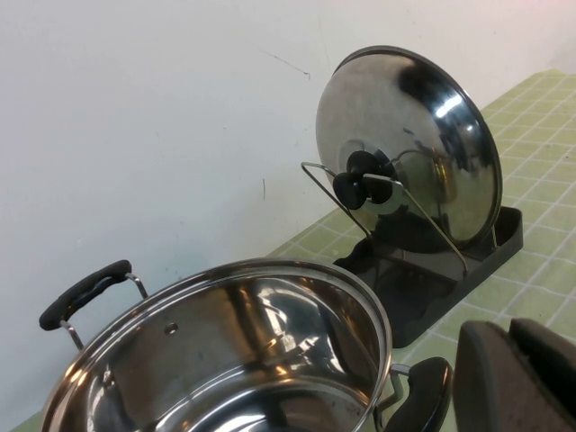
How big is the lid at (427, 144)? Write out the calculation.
Real size: about 19.6 cm
Endpoints: (327, 83), (501, 189)
Size in the image = sqrt((501 - 327)^2 + (189 - 83)^2) = 204 px
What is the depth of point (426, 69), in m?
0.446
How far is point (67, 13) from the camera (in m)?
0.484
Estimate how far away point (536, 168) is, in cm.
72.8
